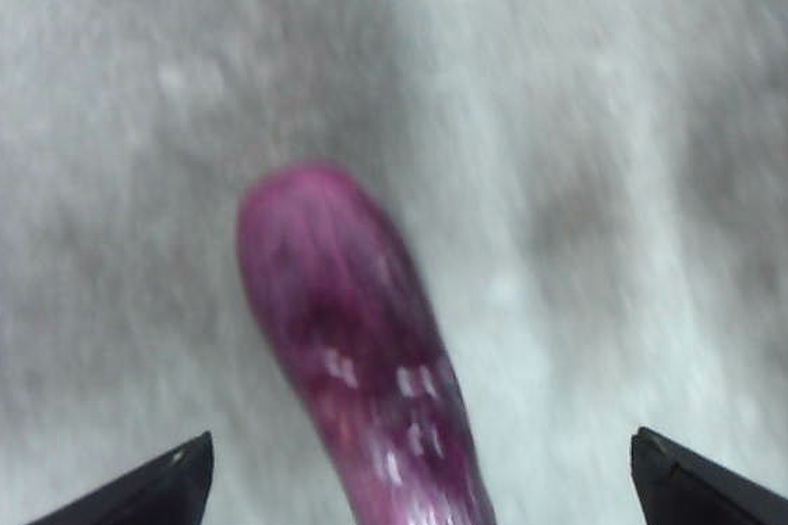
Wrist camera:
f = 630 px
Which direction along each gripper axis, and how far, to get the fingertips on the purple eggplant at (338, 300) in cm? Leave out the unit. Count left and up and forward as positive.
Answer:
(+1.9, +2.8, +1.6)
